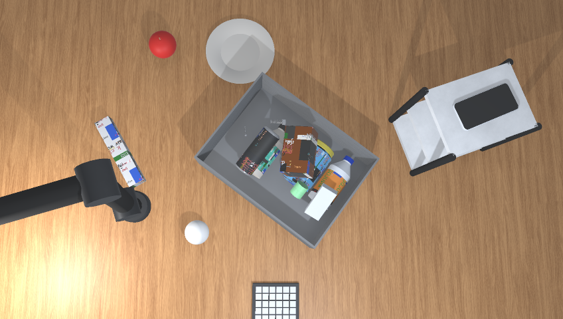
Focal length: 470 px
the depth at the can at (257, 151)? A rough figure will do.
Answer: around 1.2 m
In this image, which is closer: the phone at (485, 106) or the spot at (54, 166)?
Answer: the phone at (485, 106)
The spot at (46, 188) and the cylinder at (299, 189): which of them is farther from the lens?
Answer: the cylinder at (299, 189)
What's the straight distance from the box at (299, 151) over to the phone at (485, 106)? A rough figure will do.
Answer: around 0.5 m
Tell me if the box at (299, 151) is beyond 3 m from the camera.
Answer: nope
